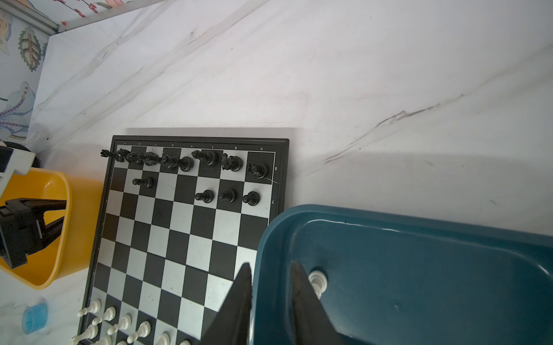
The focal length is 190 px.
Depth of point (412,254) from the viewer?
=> ~18.1 cm
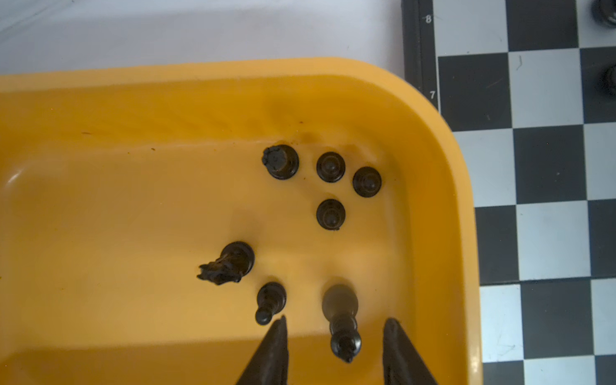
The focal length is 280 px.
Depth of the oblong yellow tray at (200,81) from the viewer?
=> ~9.7 cm
